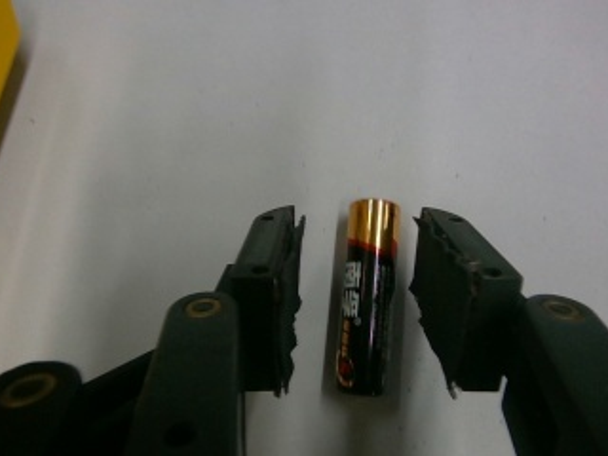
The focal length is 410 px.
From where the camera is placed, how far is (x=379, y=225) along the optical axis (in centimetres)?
10.9

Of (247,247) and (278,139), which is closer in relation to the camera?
(247,247)

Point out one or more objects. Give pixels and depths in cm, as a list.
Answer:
- AA battery (367, 293): 10.4 cm

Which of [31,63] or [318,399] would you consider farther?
[31,63]

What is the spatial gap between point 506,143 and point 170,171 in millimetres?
104

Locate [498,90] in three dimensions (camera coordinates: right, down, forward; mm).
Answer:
(62, -44, 129)

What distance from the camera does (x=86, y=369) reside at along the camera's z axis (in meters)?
0.114

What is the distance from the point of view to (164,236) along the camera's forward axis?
0.123 metres

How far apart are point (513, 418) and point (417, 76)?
0.104 metres

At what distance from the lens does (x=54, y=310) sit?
0.119 m

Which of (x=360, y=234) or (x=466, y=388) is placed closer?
(x=466, y=388)

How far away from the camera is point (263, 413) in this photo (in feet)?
0.355

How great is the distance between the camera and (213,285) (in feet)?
0.388

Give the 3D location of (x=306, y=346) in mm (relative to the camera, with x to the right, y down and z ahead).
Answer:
(1, 32, 112)

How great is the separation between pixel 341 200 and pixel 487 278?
0.197 ft

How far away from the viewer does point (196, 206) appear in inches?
4.93

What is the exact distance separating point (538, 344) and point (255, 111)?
0.104 meters

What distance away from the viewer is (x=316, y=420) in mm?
107
